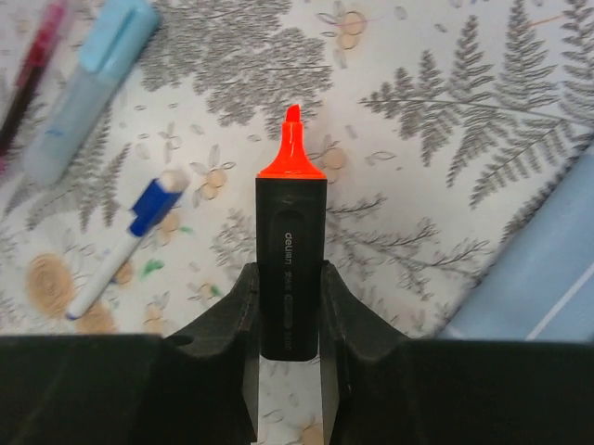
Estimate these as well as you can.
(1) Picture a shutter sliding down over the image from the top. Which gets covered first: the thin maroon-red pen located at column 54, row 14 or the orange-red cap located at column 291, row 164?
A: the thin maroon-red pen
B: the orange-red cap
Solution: A
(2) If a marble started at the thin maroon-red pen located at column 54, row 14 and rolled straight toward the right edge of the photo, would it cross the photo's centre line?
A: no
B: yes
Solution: B
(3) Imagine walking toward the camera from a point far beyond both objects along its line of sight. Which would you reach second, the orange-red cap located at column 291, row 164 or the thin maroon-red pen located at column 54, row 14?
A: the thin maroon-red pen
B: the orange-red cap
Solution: B
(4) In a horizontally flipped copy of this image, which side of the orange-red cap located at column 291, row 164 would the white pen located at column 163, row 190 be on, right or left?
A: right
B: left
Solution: A
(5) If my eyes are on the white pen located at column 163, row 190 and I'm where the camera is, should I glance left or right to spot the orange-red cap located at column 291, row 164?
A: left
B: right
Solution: B
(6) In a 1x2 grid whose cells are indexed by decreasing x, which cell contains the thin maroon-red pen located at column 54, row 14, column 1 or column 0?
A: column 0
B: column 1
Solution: B
